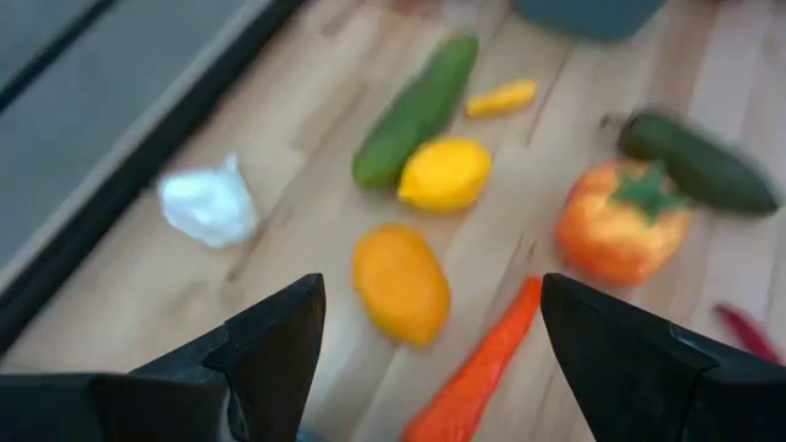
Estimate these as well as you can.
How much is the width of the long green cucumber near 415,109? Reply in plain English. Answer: Width-wise, the long green cucumber near 415,109 comes in at 4.3 cm.
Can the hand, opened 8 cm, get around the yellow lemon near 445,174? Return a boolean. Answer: True
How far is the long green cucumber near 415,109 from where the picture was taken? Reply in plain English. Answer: Along the camera's viewing axis, the long green cucumber near 415,109 is 29.2 cm out.
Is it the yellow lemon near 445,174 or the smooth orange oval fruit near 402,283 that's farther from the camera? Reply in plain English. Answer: In this photo, of the yellow lemon near 445,174 and the smooth orange oval fruit near 402,283, the more distant one is the yellow lemon.
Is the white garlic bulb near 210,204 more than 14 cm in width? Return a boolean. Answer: False
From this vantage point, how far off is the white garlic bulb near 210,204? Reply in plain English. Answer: The white garlic bulb near 210,204 appears at a camera distance of 25.5 cm.
